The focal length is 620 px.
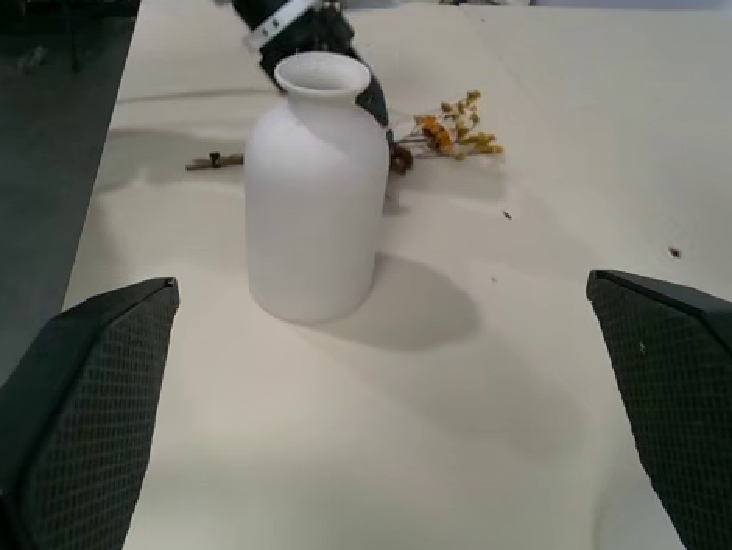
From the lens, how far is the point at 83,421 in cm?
6.5

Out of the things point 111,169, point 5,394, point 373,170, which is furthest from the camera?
point 111,169

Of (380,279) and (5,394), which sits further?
(380,279)

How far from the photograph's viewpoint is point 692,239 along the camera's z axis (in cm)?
45.6

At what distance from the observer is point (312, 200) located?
29.2cm

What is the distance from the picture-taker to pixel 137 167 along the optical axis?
44.2 cm

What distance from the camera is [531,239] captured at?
0.432m

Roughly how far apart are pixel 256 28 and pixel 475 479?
0.984 ft

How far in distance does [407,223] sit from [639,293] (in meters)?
0.338

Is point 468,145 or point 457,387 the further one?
point 468,145

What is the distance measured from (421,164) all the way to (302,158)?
21.0 centimetres

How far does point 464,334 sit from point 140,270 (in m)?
0.198

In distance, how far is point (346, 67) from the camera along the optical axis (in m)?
0.295

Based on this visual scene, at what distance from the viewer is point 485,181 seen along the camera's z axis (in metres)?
0.473

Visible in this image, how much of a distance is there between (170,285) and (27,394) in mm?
35

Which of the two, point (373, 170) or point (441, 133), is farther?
point (441, 133)

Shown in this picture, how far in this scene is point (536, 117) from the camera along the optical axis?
557 millimetres

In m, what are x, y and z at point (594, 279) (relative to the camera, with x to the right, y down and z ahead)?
(0.038, 0.001, 0.103)

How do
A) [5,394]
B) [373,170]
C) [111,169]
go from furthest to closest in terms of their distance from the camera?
[111,169], [373,170], [5,394]

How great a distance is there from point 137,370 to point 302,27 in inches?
13.46

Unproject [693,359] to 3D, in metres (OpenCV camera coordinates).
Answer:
(0.040, 0.010, 0.077)

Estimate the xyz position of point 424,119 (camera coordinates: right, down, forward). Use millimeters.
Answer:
(48, -128, 501)

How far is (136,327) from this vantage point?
0.081 meters
